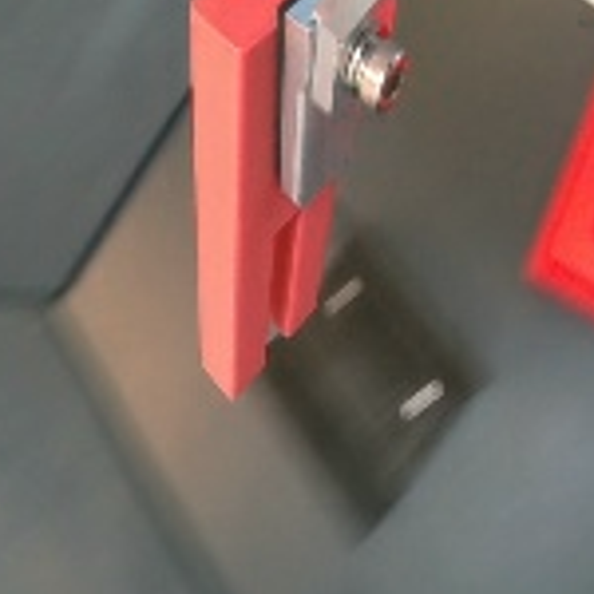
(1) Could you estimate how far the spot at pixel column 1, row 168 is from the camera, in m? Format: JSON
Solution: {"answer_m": 0.50}
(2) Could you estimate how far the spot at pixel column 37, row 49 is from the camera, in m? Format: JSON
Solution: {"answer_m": 0.47}
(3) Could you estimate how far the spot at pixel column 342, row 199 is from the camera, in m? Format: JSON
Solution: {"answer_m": 0.46}
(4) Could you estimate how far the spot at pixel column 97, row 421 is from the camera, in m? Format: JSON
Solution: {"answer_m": 0.51}
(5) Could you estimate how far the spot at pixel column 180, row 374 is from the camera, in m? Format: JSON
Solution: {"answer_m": 0.50}
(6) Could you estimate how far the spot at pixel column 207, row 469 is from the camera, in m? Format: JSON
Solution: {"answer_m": 0.49}
